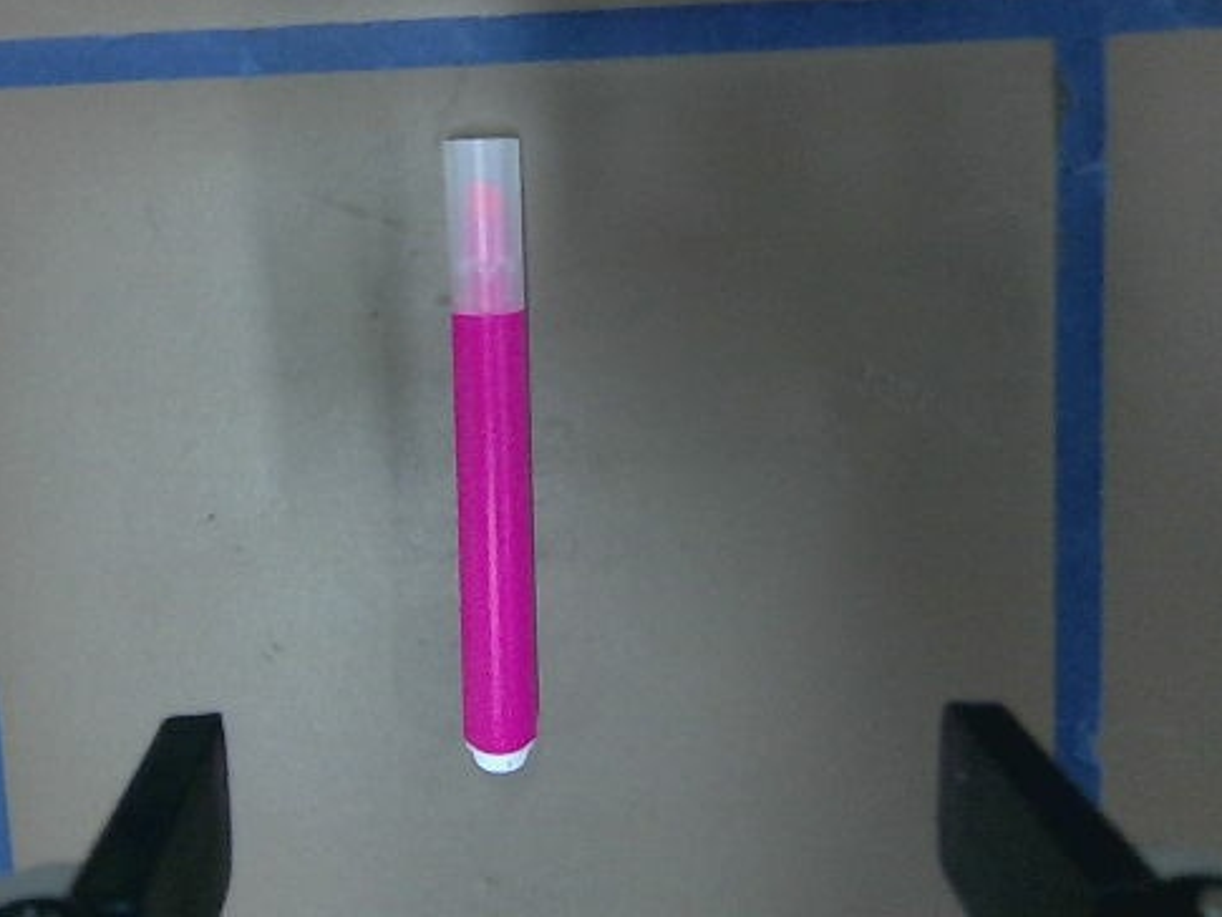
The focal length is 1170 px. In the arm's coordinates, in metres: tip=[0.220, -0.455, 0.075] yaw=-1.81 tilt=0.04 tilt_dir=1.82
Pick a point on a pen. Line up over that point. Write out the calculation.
Pen: pixel (482, 167)
Where the gripper would land: (558, 538)
Error right in the picture ≈ -0.015 m
Error up in the picture ≈ 0.078 m
Picture right, in the arm's axes = (cos(yaw), sin(yaw)) = (cos(-1.81), sin(-1.81)) = (-0.237, -0.972)
Picture up, in the arm's axes = (-sin(yaw), cos(yaw)) = (0.972, -0.237)
Move = error right * picture right + error up * picture up = -0.015 * (-0.237, -0.972) + 0.078 * (0.972, -0.237) = (0.079, -0.004) m
Goal = tip + move = (0.220, -0.455) + (0.079, -0.004) = (0.299, -0.459) m
Length of the move = sqrt(0.079^2 + (-0.004)^2) = 0.079 m
Lined up before the move (within 0.02 m)? 0.079 >= 0.02, so no
